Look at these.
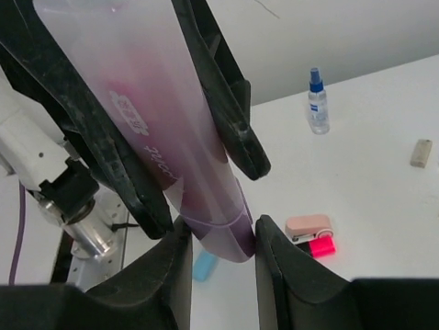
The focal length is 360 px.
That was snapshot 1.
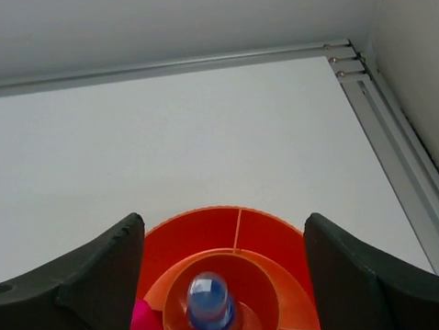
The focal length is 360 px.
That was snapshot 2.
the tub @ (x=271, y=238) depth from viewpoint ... 26 centimeters
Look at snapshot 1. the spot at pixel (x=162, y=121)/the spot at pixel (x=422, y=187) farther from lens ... the spot at pixel (x=422, y=187)
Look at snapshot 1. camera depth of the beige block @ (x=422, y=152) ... 56 centimeters
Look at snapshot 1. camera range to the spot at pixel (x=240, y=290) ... 48 centimeters
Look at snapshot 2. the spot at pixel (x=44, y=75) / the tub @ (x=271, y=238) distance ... 40 centimeters
